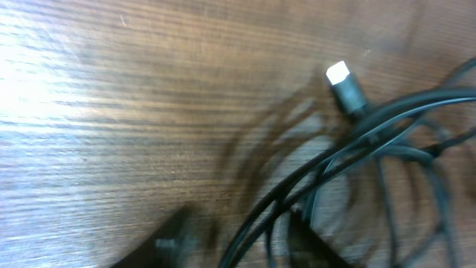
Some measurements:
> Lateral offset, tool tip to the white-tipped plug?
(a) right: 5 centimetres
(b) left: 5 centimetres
a
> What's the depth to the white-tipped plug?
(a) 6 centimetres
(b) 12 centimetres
b
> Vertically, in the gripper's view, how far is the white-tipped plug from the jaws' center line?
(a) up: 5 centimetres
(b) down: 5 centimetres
a
